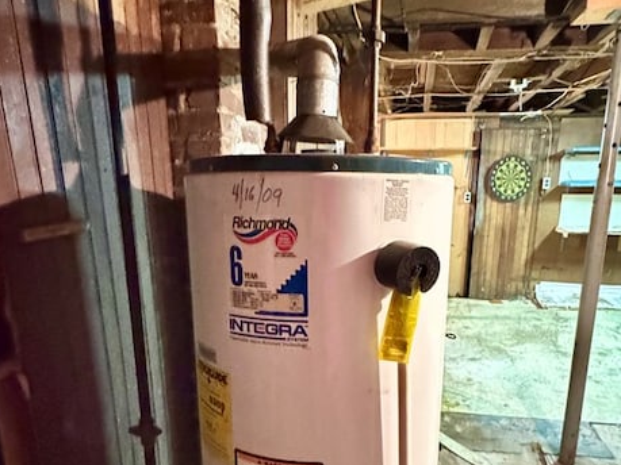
foreground pick, the pipe fitting @ x=313, y=89 vs the gas water heater @ x=321, y=446: the gas water heater
